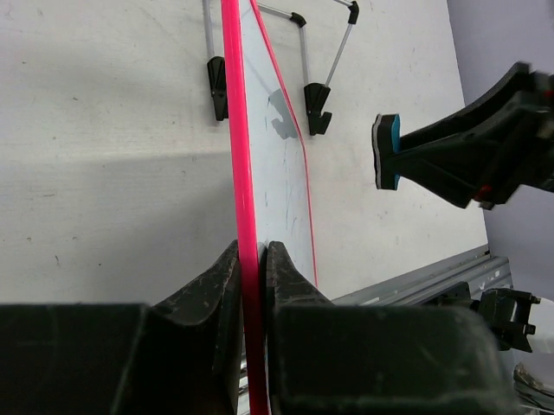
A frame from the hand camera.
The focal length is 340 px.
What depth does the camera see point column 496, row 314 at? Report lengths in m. ~0.495m
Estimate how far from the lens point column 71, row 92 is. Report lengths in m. ~0.318m
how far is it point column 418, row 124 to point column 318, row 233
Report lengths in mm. ~331mm
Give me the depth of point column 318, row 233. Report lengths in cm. ~47.1cm
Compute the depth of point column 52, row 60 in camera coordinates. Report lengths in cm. ~31.1cm
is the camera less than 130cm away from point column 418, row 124 yes
